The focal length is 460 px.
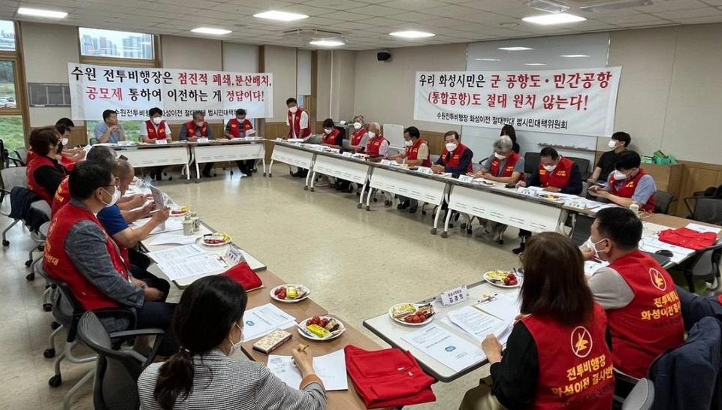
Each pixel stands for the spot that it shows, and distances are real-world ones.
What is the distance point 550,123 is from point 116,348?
6.88 metres

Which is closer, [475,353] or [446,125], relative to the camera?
[475,353]

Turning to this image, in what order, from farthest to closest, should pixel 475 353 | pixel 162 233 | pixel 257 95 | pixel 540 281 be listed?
pixel 257 95 → pixel 162 233 → pixel 475 353 → pixel 540 281

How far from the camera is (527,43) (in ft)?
24.2

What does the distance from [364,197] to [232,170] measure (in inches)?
128

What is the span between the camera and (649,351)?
1818 millimetres

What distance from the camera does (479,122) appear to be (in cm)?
825

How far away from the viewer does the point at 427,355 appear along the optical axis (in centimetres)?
179

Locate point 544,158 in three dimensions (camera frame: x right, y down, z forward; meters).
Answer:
(1.98, -0.51, 4.95)

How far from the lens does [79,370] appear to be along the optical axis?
271 cm

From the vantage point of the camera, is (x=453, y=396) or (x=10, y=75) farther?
(x=10, y=75)

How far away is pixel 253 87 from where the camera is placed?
31.3 ft

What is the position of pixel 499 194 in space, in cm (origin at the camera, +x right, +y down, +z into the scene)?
(149, -11, 494)

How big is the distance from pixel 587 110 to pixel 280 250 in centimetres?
497

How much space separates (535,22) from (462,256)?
10.6ft

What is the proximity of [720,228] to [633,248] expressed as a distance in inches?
98.3

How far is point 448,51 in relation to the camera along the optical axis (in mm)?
8678

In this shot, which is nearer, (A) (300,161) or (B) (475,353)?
(B) (475,353)

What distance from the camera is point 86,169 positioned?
6.90 ft

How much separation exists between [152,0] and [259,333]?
4803mm

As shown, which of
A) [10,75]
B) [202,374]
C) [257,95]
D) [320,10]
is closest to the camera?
[202,374]

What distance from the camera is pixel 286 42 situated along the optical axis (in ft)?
29.7

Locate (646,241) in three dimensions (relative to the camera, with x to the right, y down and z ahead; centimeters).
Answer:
(209, 27, 336)
